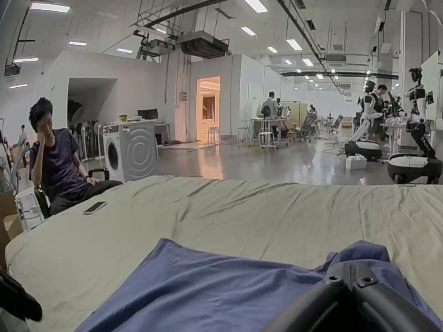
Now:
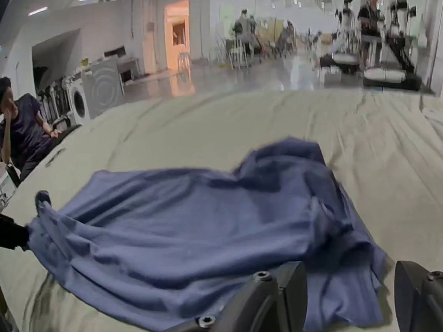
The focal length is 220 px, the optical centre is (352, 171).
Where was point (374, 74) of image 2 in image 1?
[399, 162]
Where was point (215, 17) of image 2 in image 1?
[244, 97]
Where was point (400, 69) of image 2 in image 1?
[422, 155]
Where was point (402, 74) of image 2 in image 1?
[424, 160]
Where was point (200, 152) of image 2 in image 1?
[272, 246]
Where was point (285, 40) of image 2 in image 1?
[309, 125]
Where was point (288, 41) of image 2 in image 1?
[312, 125]
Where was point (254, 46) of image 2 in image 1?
[281, 129]
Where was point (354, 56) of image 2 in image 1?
[377, 143]
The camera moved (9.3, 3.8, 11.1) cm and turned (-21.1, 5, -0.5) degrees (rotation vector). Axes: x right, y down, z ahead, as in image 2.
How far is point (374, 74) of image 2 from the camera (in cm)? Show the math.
Match in image 1: (399, 162)
Lens distortion: too large to triangulate
Depth ≈ 247.4 cm
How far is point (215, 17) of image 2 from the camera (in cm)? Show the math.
Match in image 1: (244, 97)
Lens distortion: too large to triangulate
Depth ≈ 473.9 cm
